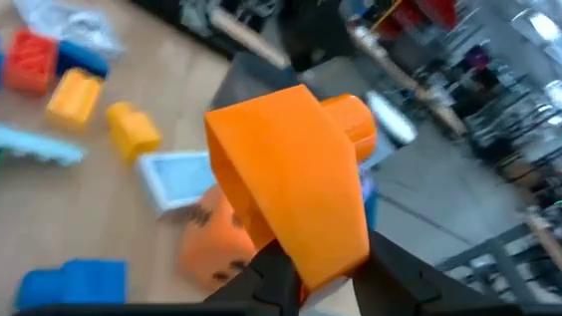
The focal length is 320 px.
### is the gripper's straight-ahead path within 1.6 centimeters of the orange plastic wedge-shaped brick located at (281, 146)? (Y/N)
N

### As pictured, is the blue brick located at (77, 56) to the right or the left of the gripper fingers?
left

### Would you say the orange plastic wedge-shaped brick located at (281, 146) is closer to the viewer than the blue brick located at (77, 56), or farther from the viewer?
closer

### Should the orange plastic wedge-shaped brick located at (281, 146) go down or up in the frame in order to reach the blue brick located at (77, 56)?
up

